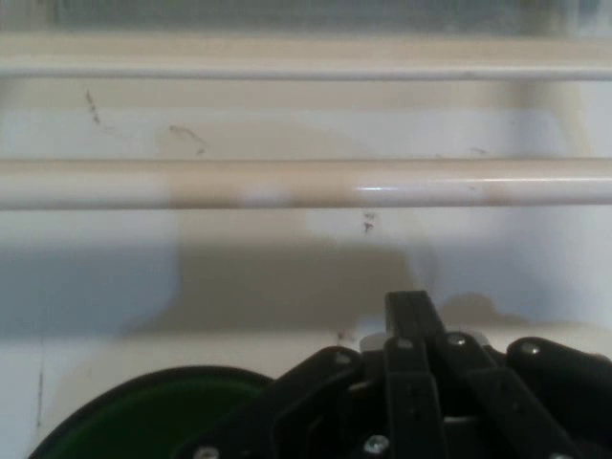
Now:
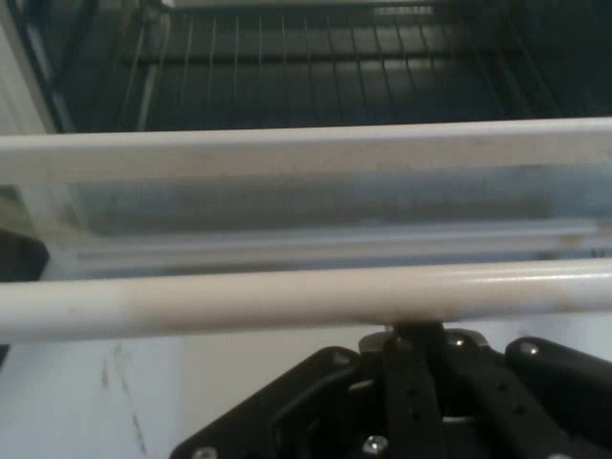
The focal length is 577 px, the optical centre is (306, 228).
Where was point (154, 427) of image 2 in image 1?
[105, 109]
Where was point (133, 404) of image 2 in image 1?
[84, 89]
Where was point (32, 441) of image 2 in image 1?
out of view
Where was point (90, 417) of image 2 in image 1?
[41, 97]
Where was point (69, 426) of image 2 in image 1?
[21, 104]
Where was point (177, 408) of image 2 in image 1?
[128, 94]
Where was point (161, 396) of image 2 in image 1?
[111, 83]
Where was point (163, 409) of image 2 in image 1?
[113, 94]
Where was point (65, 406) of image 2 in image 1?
[16, 87]
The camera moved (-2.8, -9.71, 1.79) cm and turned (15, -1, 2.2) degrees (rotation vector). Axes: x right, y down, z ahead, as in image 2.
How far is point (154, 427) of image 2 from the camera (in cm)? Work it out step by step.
Same point in image 1: (105, 109)
Lens distortion: small
Without the rotation = (105, 109) rotated by (-15, 1, -2.2) degrees = (118, 269)
Shift in y = 269 - 427 = -158 px
Pixels from centre = 269 - 228 = 41 px
Depth = (focal length · move down - pixels from centre · move ahead) / shift = (577 · (-9.71) - 41 · 1.79) / (-158) = (-5602.67 - 73.39) / (-158) = -5676.06 / (-158) = 35.9 cm
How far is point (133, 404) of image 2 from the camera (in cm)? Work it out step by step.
Same point in image 1: (84, 89)
Lens distortion: small
Without the rotation = (84, 89) rotated by (-15, 1, -2.2) degrees = (99, 251)
Shift in y = 251 - 404 = -153 px
Pixels from centre = 251 - 228 = 23 px
Depth = (focal length · move down - pixels from centre · move ahead) / shift = (577 · (-9.71) - 23 · 1.79) / (-153) = (-5602.67 - 41.17) / (-153) = -5643.84 / (-153) = 36.9 cm
